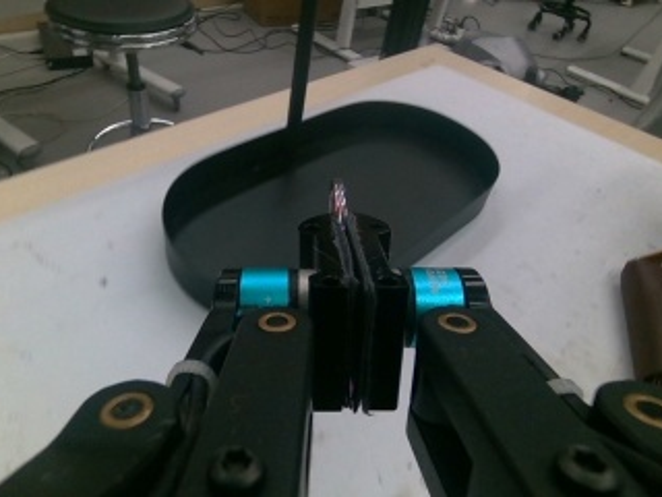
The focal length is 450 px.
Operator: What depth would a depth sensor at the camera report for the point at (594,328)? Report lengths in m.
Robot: 0.31
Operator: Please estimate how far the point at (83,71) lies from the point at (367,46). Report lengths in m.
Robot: 1.40
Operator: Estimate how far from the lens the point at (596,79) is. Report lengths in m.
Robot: 2.55
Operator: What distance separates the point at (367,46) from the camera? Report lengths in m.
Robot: 2.40
